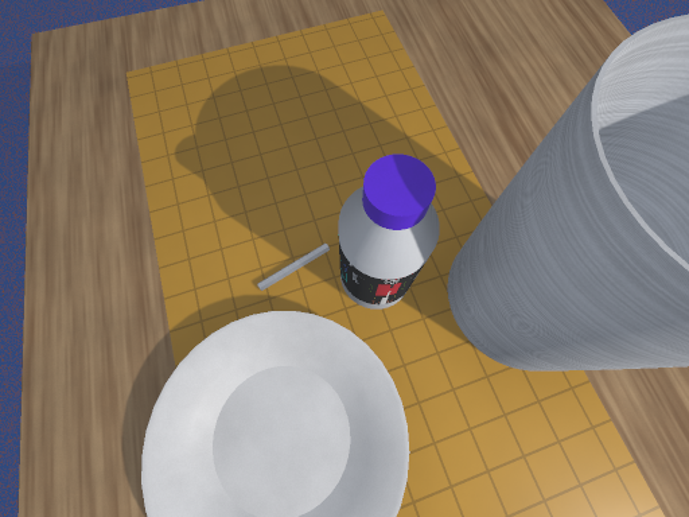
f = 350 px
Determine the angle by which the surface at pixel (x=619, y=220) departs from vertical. 0 degrees
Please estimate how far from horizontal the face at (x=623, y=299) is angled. 90 degrees
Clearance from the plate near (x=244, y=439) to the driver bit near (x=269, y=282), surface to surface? 0.03 m
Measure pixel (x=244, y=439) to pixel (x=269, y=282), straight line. 0.10 m
